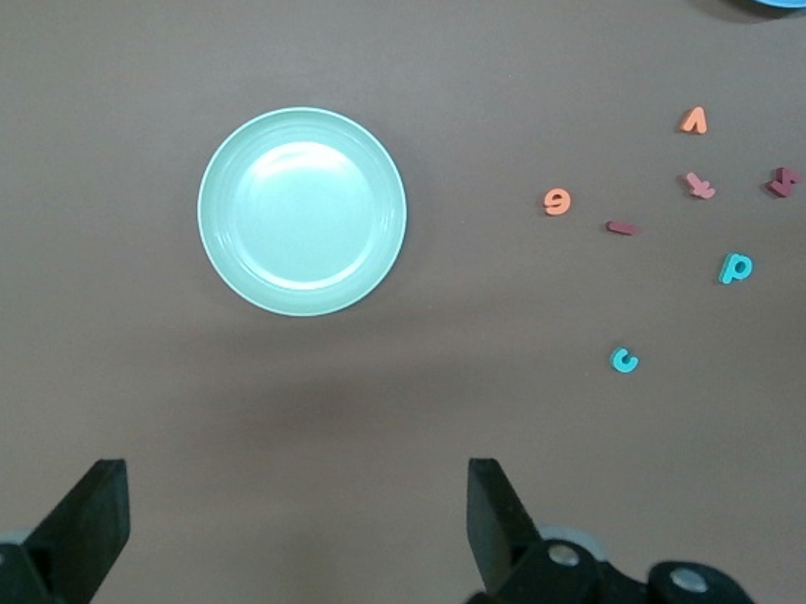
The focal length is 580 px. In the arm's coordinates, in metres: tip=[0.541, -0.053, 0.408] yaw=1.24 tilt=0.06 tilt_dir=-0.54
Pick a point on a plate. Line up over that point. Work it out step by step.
Plate: at (303, 202)
Spot straight below the gripper: (330, 258)
Error right in the image ≈ -0.024 m
Error up in the image ≈ 0.055 m
Image right, in the arm's axes = (cos(yaw), sin(yaw)) = (cos(1.24), sin(1.24)) = (0.325, 0.946)
Image up, in the arm's axes = (-sin(yaw), cos(yaw)) = (-0.946, 0.325)
Move = error right · image right + error up · image up = -0.024 · (0.325, 0.946) + 0.055 · (-0.946, 0.325) = (-0.060, -0.005) m
Target = tip + move = (0.541, -0.053) + (-0.060, -0.005) = (0.481, -0.058) m
Distance to move = √((-0.060)² + (-0.005)²) = 0.060 m
Lined up already (within 0.02 m)? 0.060 ≥ 0.02, so no
